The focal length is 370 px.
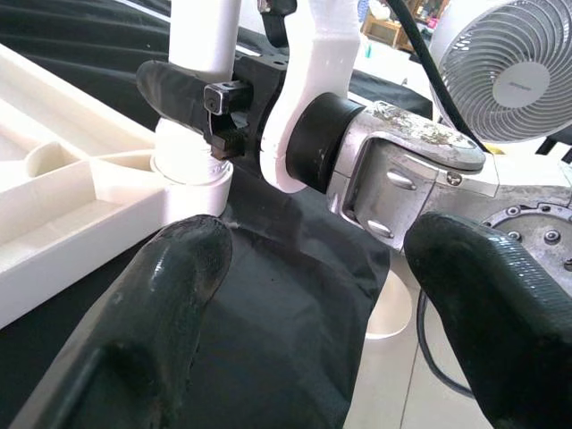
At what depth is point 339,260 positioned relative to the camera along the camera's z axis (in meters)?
0.277

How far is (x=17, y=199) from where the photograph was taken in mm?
202

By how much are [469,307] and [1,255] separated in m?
0.230

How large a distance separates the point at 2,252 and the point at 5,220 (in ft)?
0.058

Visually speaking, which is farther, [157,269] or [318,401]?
[318,401]

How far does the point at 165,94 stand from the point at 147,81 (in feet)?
0.061

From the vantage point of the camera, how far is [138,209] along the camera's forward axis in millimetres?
216

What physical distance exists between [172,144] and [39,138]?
0.114 metres

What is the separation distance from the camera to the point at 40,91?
301 mm

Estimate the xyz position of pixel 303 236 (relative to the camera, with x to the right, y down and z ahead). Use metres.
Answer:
(0.012, 0.019, 0.285)

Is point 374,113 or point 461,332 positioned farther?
point 374,113

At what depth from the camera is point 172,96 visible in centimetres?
18.5

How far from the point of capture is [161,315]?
0.061 m

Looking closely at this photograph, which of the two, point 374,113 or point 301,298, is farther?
point 301,298

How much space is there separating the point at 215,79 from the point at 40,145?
141 millimetres

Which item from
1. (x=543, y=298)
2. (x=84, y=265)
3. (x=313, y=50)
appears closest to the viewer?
(x=543, y=298)

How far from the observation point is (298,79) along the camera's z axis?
5.99 inches

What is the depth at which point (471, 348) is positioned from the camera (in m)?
0.073

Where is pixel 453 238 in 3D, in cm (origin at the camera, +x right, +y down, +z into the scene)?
(3.7, 0.6, 8.1)

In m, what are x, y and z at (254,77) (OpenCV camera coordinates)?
(-0.015, -0.061, 0.164)

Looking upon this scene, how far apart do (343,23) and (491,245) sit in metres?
0.119

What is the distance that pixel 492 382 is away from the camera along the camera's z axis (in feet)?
0.223

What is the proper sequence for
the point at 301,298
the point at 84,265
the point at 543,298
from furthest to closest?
1. the point at 301,298
2. the point at 84,265
3. the point at 543,298
